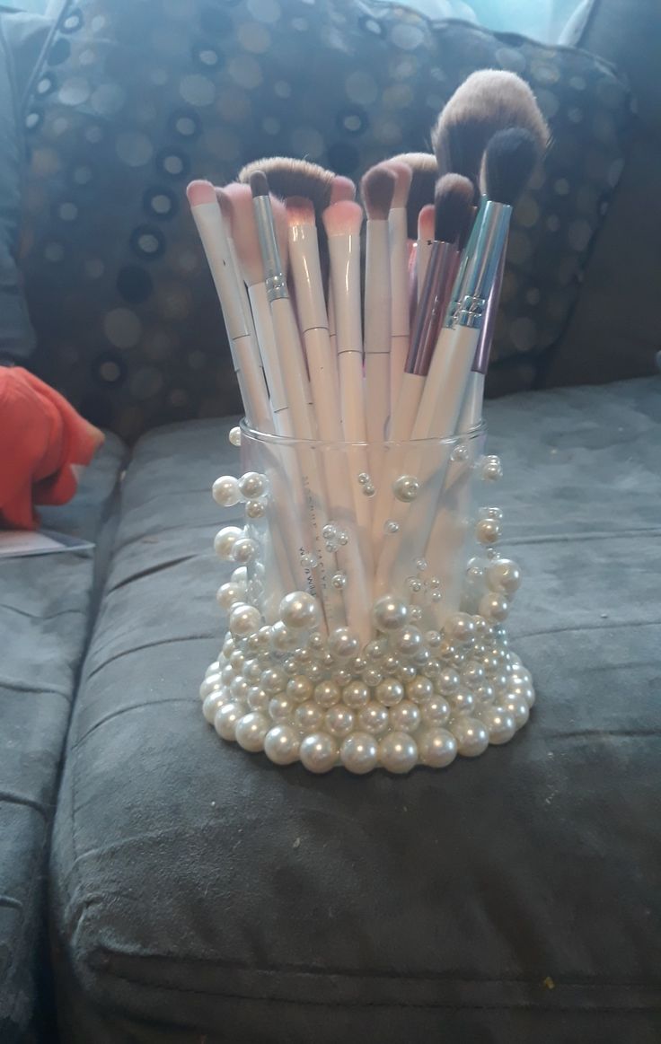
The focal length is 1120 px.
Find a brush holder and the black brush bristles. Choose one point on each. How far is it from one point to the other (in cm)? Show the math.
Brush holder: at (365, 606), depth ≈ 39.9 cm
Black brush bristles: at (508, 164), depth ≈ 37.5 cm
Difference in the image plane ≈ 15.7 cm
Depth difference = 39.9 - 37.5 = 2.4 cm
Straight-line distance = √(difference in the image plane² + depth difference²) = √(15.7² + 2.4²) = 15.9 cm
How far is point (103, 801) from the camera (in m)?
0.404
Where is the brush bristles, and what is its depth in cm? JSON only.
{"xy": [483, 119], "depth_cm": 38.8}
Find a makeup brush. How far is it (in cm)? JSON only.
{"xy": [377, 299], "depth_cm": 39.6}
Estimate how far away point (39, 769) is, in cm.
44.4
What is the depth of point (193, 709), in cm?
43.7
